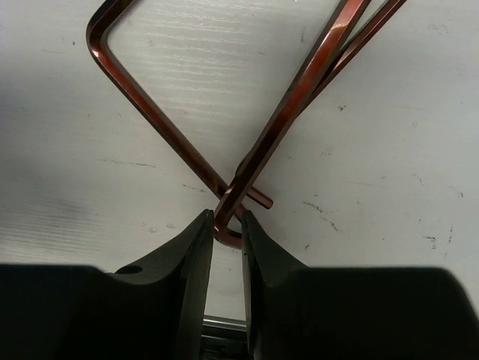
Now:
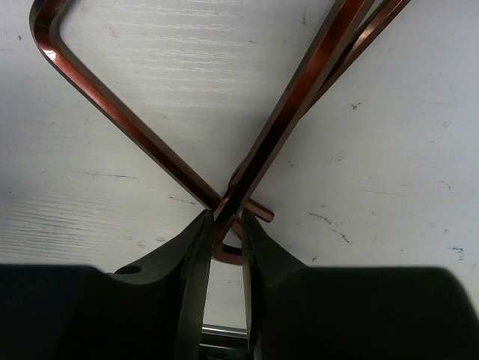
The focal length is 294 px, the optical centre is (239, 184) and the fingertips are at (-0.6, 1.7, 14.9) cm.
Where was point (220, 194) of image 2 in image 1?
[227, 182]
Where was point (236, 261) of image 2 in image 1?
[237, 245]
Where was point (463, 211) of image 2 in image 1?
[433, 202]
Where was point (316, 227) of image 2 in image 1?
[309, 215]
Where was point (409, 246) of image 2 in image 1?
[389, 234]
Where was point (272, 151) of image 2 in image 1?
[270, 148]
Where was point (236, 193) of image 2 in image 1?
[240, 183]
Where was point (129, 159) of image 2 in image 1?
[151, 149]
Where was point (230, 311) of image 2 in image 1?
[230, 300]
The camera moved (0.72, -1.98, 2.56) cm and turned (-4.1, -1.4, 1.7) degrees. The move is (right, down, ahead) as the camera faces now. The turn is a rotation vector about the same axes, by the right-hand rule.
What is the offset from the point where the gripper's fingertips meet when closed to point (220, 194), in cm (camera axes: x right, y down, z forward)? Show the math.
Match in image 1: (227, 182)
Lens distortion: small
Without the rotation = (227, 182) rotated by (4.1, 1.4, -1.7) degrees = (234, 161)
Shift in y = 161 - 194 = -33 px
Pixels from centre = 161 - 184 = -23 px
Depth = (focal length · move down - pixels from centre · move ahead) / shift = (294 · (-1.98) - (-23) · 2.56) / (-33) = (-582.12 - (-58.88)) / (-33) = -523.24 / (-33) = 15.9 cm
Right of the camera = (x - centre x) · depth / focal length = (220 - 239) · 15.9 / 294 = -1.0 cm
Down from the camera = (y - centre y) · depth / focal length = (194 - 184) · 15.9 / 294 = 0.5 cm
From the fingertips = (right, down, depth) - fingertips = (-1.0, 0.5, 15.9) - (-0.6, 1.7, 14.9) = (-0.4, -1.2, 1.0) cm
Between the fingers? maybe
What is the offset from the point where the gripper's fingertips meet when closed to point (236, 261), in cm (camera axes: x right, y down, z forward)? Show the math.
Match in image 1: (237, 245)
Lens distortion: small
Without the rotation = (237, 245) rotated by (4.1, 1.4, -1.7) degrees = (246, 223)
Shift in y = 223 - 261 = -38 px
Pixels from centre = 223 - 184 = 39 px
Depth = (focal length · move down - pixels from centre · move ahead) / shift = (294 · (-1.98) - 39 · 2.56) / (-38) = (-582.12 - 99.84) / (-38) = -681.96 / (-38) = 17.9 cm
Right of the camera = (x - centre x) · depth / focal length = (236 - 239) · 17.9 / 294 = -0.2 cm
Down from the camera = (y - centre y) · depth / focal length = (261 - 184) · 17.9 / 294 = 4.7 cm
From the fingertips = (right, down, depth) - fingertips = (-0.2, 4.7, 17.9) - (-0.6, 1.7, 14.9) = (0.4, 3.0, 3.0) cm
Between the fingers? no
